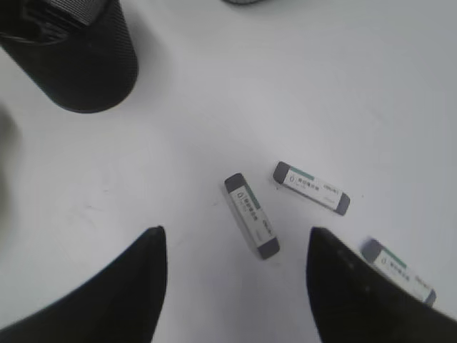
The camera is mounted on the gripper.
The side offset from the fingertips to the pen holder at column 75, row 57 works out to nine centimetres left.
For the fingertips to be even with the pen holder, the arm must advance twelve centimetres.
